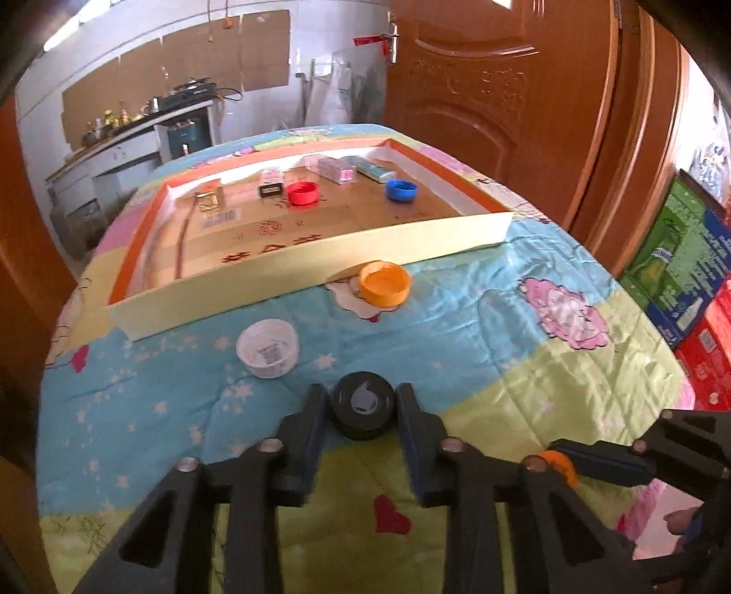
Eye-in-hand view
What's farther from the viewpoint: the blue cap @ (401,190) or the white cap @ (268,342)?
The blue cap is the more distant one.

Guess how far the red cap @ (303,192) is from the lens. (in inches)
The red cap @ (303,192) sits about 9.5in away.

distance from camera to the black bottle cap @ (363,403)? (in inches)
Roughly 4.5in from the viewpoint.

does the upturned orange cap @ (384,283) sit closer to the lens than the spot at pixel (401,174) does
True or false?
True

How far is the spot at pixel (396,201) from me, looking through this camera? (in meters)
Maybe 0.249m.

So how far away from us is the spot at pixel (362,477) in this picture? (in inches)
I'd estimate 4.1in.

